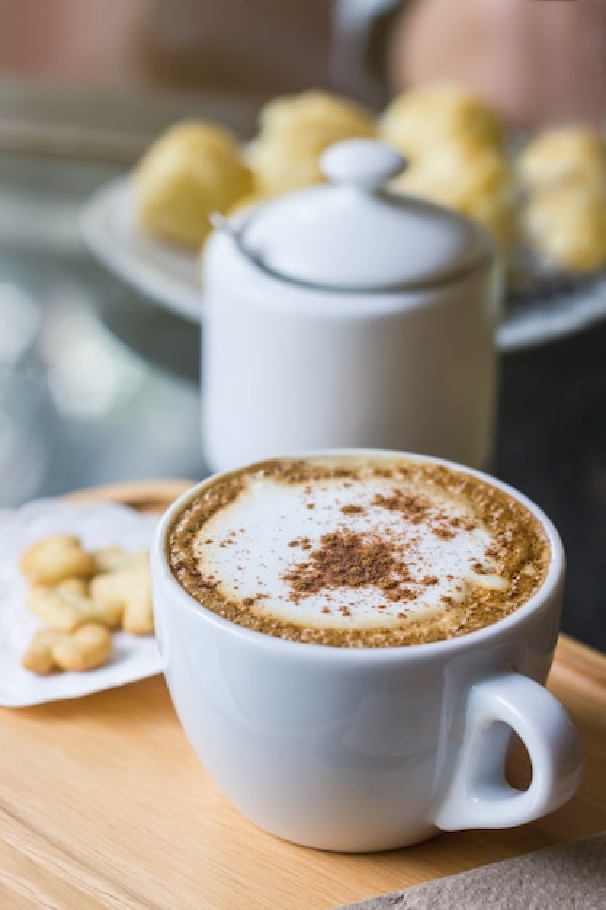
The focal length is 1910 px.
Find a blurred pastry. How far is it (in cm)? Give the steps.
Pixel: (303, 137)
Endpoints: (253, 172), (355, 102)
Apparent size = sqrt((355 - 253)^2 + (172 - 102)^2) = 124 px
True size ≈ 4.9 cm
Distance = focal length * true size / apparent size = 1910 * 4.9 / 124 = 75.5 cm
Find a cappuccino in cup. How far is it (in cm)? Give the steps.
Pixel: (366, 644)
Endpoints: (169, 510), (573, 790)
Apparent size = sqrt((573 - 169)^2 + (790 - 510)^2) = 492 px
True size ≈ 11.8 cm
Distance = focal length * true size / apparent size = 1910 * 11.8 / 492 = 45.8 cm
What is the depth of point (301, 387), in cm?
58.3
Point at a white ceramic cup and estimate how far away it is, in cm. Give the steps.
Pixel: (369, 718)
Endpoints: (172, 695), (579, 745)
Apparent size = sqrt((579 - 172)^2 + (745 - 695)^2) = 410 px
True size ≈ 9.7 cm
Distance = focal length * true size / apparent size = 1910 * 9.7 / 410 = 45.2 cm
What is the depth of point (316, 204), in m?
0.587
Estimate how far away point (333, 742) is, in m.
0.448
